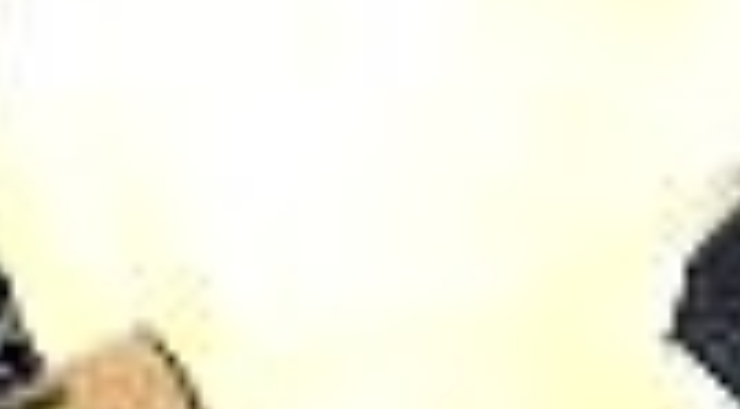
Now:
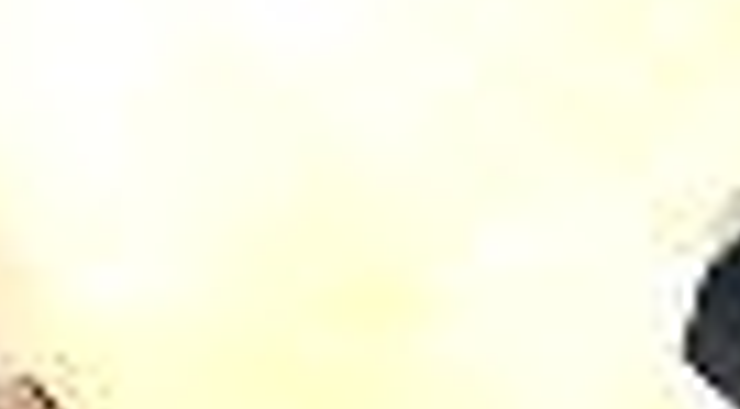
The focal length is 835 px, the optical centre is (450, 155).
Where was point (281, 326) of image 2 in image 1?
[550, 313]
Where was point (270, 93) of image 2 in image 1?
[610, 112]
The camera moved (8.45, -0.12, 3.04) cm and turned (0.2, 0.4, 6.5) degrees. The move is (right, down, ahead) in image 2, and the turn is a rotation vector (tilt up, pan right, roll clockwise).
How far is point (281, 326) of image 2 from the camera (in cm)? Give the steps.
In image 1: (550, 313)
Lens distortion: small
With the camera's turn undone = (550, 313) rotated by (-0.2, -0.4, -6.5) degrees = (562, 304)
Shift in x = 562 − 281 = 281 px
Pixels from centre = 562 − 450 = 112 px
Depth = (focal length × move right − pixels from centre × move ahead) / shift = (835 × 8.45 − 112 × 3.04) / 281 = (7055.75 − 340.48) / 281 = 6715.27 / 281 = 23.9 cm
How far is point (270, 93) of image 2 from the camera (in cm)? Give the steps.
In image 1: (610, 112)
Lens distortion: small
With the camera's turn undone = (610, 112) rotated by (-0.2, -0.4, -6.5) degrees = (598, 97)
Shift in x = 598 − 270 = 328 px
Pixels from centre = 598 − 450 = 148 px
Depth = (focal length × move right − pixels from centre × move ahead) / shift = (835 × 8.45 − 148 × 3.04) / 328 = (7055.75 − 449.92) / 328 = 6605.83 / 328 = 20.1 cm
